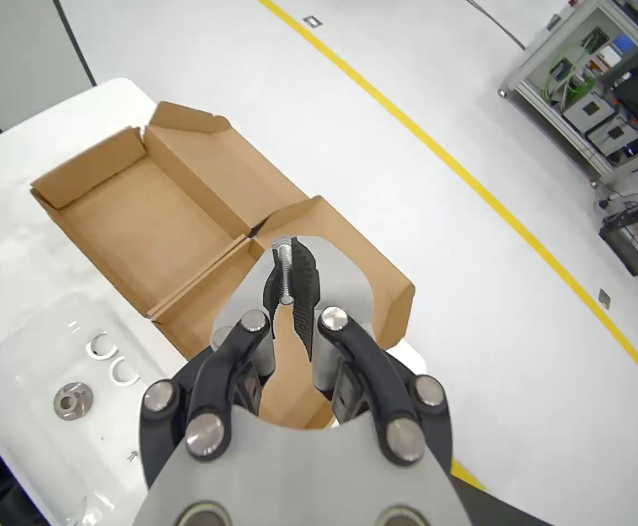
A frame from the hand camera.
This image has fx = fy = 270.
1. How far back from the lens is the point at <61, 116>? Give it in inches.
20.4 in
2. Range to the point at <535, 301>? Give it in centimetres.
162.2 cm
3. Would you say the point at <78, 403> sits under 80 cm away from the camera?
yes
